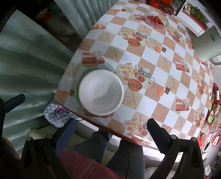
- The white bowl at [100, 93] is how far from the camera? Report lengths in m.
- Somewhere near 0.257 m.
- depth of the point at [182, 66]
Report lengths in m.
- Estimated at 0.232 m.
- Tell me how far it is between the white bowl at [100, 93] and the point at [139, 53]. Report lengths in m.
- About 0.184 m apart.
